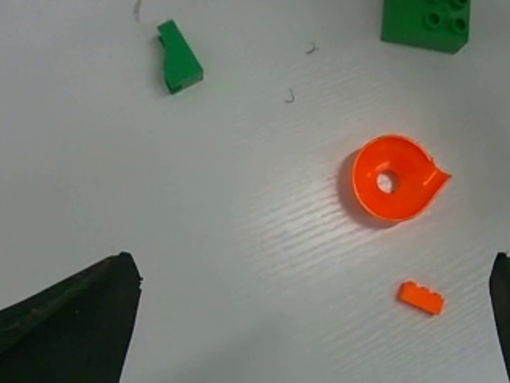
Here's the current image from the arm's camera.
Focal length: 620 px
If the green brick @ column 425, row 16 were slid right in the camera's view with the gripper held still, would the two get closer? No.
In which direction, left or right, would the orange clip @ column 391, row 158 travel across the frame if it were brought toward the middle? Left.
